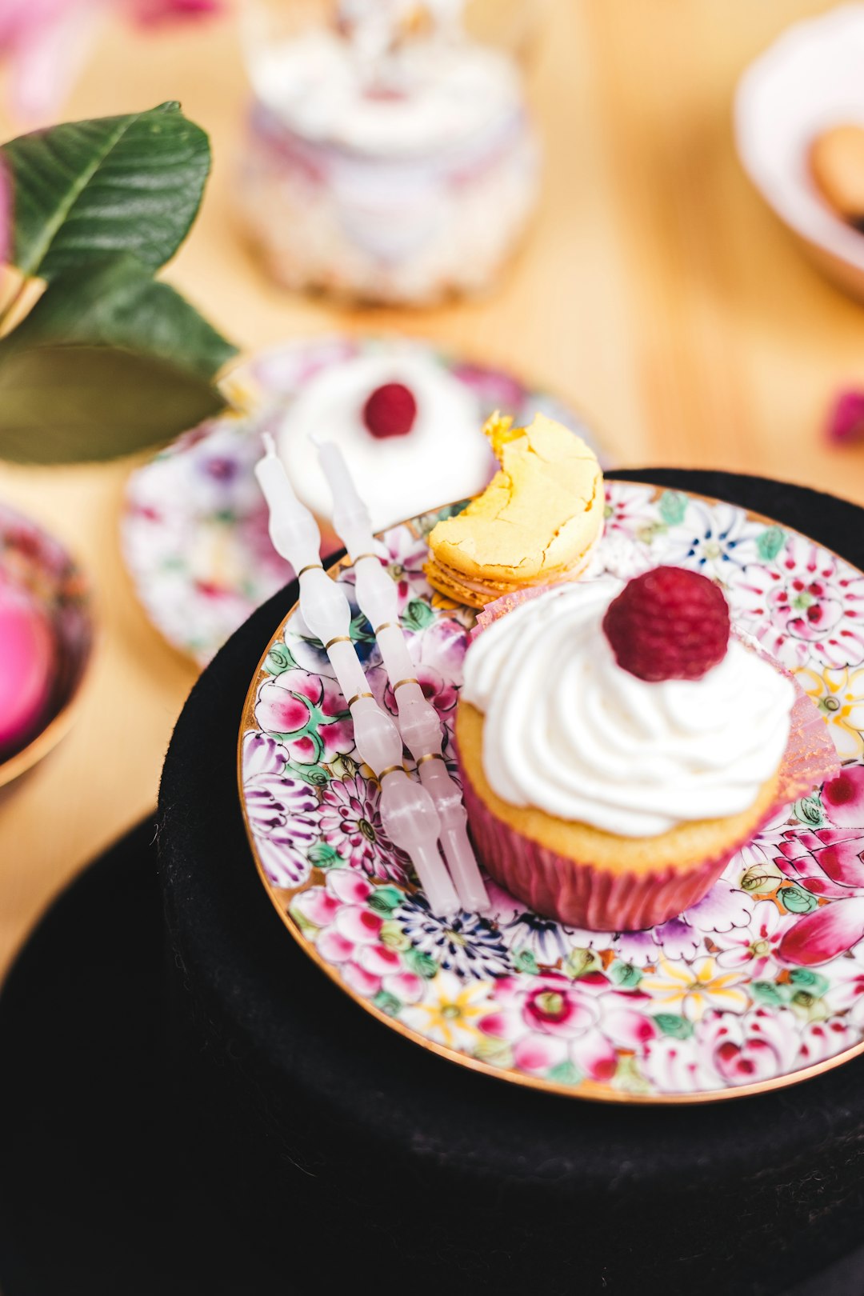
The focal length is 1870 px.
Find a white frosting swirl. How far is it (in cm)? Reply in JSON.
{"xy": [618, 721], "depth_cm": 34.8}
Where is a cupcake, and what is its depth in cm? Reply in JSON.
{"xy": [619, 746], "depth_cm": 34.6}
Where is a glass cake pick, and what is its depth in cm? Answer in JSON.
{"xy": [353, 682], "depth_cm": 38.0}
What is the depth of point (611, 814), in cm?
34.9
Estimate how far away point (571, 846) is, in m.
0.354
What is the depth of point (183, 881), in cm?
37.8
